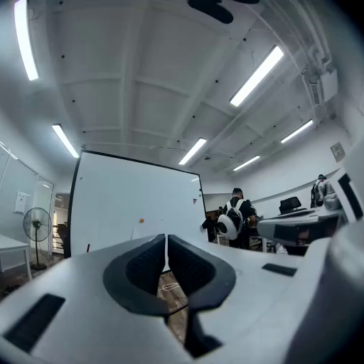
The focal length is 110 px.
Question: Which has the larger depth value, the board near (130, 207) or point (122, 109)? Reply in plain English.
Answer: My answer is point (122, 109).

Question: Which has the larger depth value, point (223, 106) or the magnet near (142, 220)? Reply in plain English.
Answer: My answer is point (223, 106).

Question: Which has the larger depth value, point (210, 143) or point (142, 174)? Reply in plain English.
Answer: My answer is point (210, 143).

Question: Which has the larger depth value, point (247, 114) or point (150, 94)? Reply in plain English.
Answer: My answer is point (247, 114).

